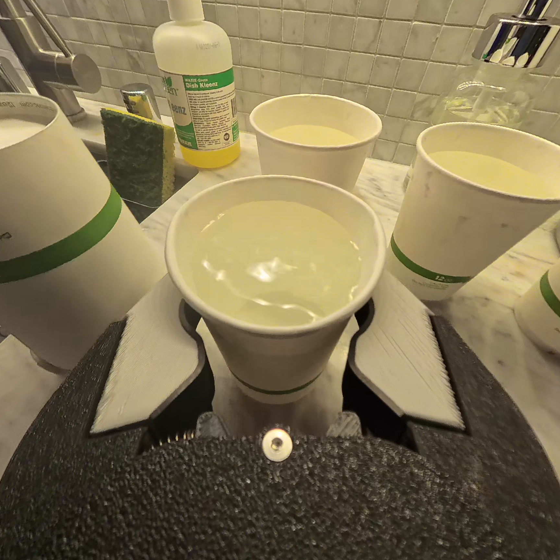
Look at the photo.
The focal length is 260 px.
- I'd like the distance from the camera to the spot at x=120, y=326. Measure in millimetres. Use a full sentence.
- The spot at x=120, y=326 appears at a camera distance of 85 millimetres.
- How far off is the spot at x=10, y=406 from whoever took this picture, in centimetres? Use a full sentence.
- In this image, the depth of the spot at x=10, y=406 is roughly 16.2 centimetres.
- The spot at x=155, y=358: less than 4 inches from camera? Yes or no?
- yes
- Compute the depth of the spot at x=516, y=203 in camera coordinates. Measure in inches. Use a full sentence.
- The camera is separated from the spot at x=516, y=203 by 5.0 inches.
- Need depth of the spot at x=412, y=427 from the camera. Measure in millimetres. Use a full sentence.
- Relative to the camera, the spot at x=412, y=427 sits at a depth of 60 millimetres.
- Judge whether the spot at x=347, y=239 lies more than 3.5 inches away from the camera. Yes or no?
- yes
